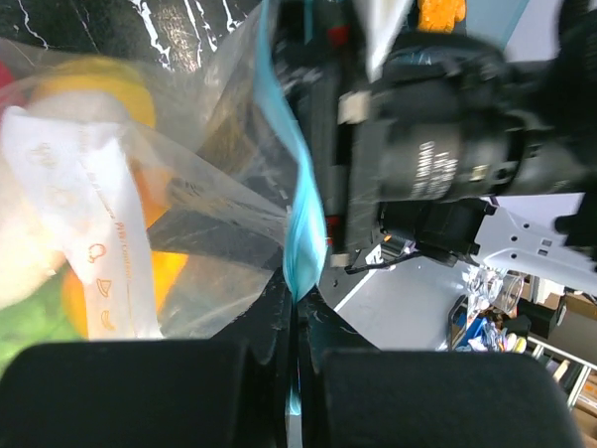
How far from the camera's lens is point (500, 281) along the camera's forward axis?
0.828 m

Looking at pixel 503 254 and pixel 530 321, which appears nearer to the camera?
pixel 503 254

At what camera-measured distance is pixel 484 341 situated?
3.119m

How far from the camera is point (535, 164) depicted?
0.152 metres

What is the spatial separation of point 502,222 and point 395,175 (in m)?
0.343

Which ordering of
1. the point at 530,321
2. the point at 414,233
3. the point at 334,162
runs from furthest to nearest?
the point at 530,321 > the point at 414,233 > the point at 334,162

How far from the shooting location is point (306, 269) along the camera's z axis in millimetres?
119

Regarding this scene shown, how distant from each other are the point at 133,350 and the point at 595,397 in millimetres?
4375

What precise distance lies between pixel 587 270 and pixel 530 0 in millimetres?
412

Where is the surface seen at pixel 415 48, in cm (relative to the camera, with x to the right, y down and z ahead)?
(4.4, -6.6, 14.3)

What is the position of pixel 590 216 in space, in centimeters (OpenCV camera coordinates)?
(13.4, -0.4, 17.4)

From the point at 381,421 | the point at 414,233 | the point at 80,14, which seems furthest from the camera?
the point at 414,233

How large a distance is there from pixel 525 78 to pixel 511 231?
322 mm

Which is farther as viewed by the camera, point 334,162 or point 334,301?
point 334,301

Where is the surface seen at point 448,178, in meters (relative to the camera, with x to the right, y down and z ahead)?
(0.060, -0.018, 0.153)

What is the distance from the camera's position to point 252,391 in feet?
0.136

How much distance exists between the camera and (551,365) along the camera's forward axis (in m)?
3.619

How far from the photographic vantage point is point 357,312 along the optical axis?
0.582 meters

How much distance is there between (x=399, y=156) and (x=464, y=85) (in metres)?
0.037

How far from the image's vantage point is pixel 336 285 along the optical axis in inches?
20.47

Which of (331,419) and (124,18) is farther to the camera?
(124,18)

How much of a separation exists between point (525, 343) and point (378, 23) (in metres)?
4.088

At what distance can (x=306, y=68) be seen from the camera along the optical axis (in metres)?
0.124
